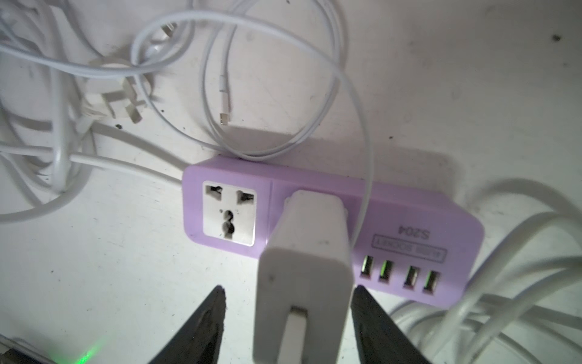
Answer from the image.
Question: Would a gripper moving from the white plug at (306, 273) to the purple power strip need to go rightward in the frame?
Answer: yes

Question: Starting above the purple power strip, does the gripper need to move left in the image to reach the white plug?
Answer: yes

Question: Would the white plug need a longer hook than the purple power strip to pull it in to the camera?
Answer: no

